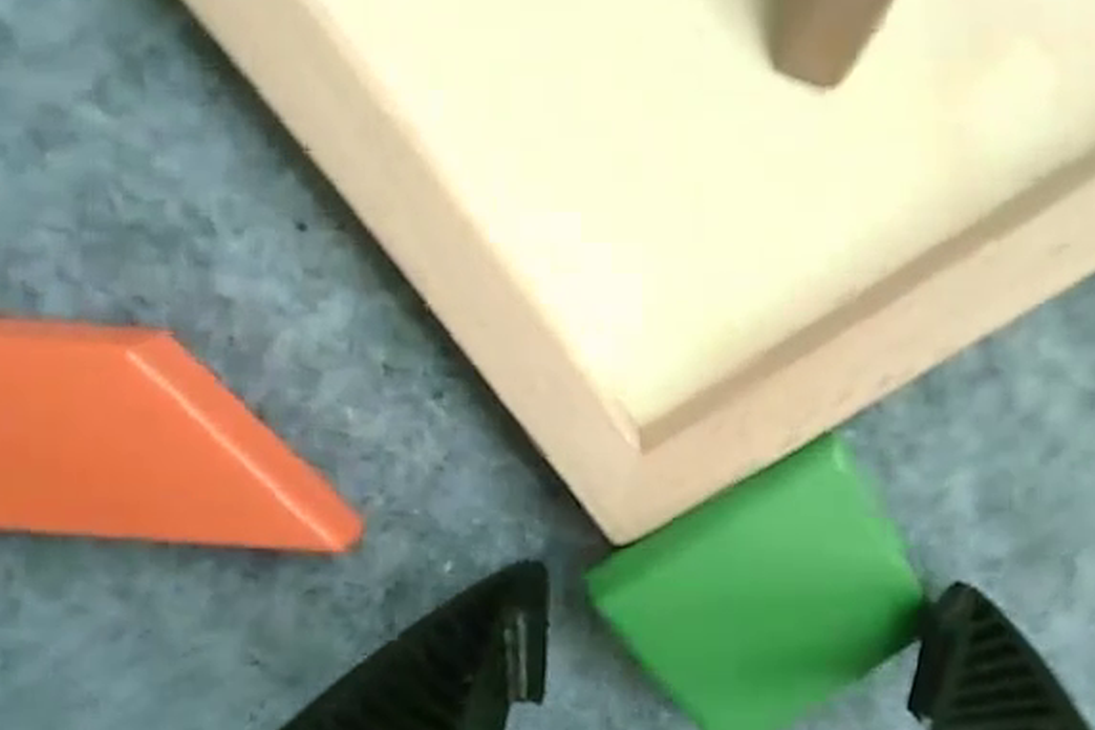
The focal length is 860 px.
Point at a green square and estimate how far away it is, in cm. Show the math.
Location: (769, 597)
Edge pixels: (651, 671), (892, 531)
Span in the image = √((892 - 651)² + (671 - 531)²) = 279 px
True span ≈ 3.4 cm
Depth = focal length × true span / span in the image = 860 × 3.4 / 279 = 10.5 cm
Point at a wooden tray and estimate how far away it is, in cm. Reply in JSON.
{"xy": [688, 253], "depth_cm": 10.0}
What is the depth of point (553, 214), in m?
0.098
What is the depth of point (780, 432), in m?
0.103
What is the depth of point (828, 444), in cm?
10.1
